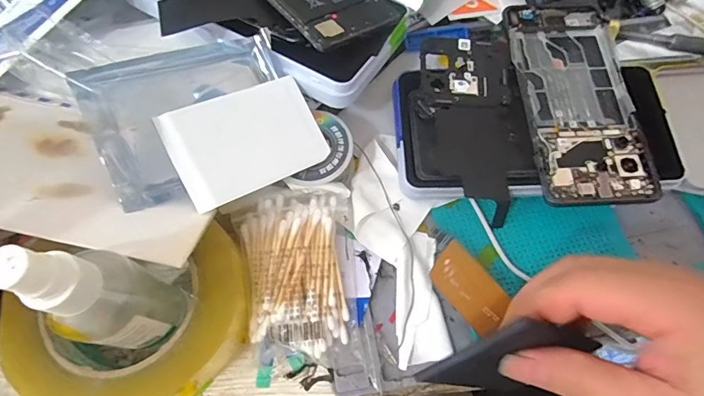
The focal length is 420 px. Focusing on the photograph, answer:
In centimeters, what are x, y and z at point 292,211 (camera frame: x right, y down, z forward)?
(-3.8, 0.9, 27.0)

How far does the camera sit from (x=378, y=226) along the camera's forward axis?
0.922 ft

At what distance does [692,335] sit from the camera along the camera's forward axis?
16.3 centimetres

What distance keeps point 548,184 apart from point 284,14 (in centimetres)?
19.9

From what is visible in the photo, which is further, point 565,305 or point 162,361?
point 162,361

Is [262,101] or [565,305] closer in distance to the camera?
[565,305]

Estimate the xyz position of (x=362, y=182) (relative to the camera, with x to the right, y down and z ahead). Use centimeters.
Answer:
(0.7, -1.0, 29.1)

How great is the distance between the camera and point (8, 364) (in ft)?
0.70

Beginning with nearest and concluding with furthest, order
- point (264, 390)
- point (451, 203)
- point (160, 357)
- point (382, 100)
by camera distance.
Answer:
point (160, 357) → point (264, 390) → point (451, 203) → point (382, 100)

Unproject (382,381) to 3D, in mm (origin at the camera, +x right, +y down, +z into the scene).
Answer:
(18, 110, 253)

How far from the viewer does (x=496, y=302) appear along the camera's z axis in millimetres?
251

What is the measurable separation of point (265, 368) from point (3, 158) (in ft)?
0.62

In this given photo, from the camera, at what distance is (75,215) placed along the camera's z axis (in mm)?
210

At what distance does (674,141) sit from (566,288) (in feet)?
0.59

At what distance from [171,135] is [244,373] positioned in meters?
0.15

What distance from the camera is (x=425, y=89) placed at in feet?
0.99

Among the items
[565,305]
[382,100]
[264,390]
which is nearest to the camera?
[565,305]

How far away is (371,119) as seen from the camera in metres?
0.32

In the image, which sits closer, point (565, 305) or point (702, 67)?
point (565, 305)

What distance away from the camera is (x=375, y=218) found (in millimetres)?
283

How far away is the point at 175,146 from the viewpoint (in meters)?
0.23

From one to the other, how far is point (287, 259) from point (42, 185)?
0.442 ft

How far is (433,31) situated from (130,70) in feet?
0.73
